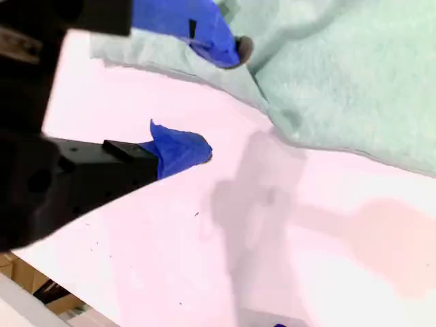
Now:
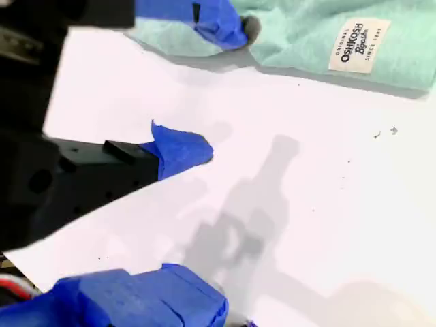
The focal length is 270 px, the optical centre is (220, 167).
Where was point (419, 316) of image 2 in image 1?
out of view
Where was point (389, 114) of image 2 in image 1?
out of view
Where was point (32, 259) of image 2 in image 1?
[109, 302]
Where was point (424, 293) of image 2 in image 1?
out of view
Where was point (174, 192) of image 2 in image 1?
[247, 234]
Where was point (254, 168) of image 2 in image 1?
[344, 203]
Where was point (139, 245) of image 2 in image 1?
[221, 290]
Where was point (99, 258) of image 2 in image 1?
[180, 303]
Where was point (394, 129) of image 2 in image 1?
out of view
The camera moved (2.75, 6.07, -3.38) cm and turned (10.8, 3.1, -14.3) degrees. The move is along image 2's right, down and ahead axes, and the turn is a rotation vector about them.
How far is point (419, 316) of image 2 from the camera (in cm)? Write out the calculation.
Same point in image 1: out of view, so can't triangulate
Estimated depth ~ 12.2 cm
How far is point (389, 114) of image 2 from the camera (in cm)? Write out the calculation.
Same point in image 1: out of view, so can't triangulate
Estimated depth ~ 14.0 cm
